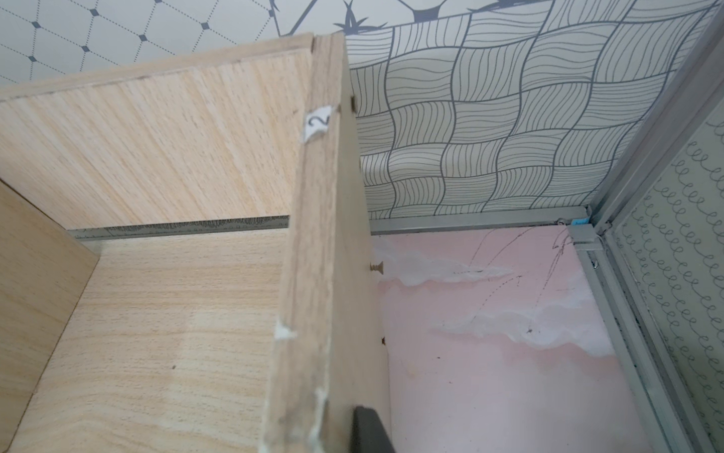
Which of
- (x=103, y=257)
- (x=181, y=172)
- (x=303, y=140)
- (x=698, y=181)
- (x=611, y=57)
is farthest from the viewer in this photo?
(x=698, y=181)

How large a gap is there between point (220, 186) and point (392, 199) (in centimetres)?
35.9

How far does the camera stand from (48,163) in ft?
0.508

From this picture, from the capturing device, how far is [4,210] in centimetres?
16.5

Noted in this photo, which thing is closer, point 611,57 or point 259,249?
point 259,249

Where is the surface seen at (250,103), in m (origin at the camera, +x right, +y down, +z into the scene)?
(-0.045, -0.046, 0.132)

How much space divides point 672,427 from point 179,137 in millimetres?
504

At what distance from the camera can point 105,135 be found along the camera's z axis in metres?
0.142

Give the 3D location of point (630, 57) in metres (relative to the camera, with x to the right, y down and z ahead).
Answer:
(0.253, -0.150, 0.362)

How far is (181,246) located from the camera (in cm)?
22.4

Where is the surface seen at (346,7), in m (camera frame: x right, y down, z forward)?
(-0.016, -0.184, 0.311)

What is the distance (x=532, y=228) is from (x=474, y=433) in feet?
0.872

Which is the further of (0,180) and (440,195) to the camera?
(440,195)

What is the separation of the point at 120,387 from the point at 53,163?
12.0cm

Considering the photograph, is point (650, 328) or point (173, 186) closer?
point (173, 186)

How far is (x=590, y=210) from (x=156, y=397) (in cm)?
56.7

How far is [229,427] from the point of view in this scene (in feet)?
0.526

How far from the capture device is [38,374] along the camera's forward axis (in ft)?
0.599

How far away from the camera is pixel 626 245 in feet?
1.666

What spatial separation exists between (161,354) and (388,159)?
13.46 inches

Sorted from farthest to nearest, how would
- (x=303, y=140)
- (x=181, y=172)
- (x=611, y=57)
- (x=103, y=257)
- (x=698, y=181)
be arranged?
1. (x=698, y=181)
2. (x=611, y=57)
3. (x=103, y=257)
4. (x=181, y=172)
5. (x=303, y=140)

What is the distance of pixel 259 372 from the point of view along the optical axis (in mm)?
172

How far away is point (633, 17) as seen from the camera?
33.4cm
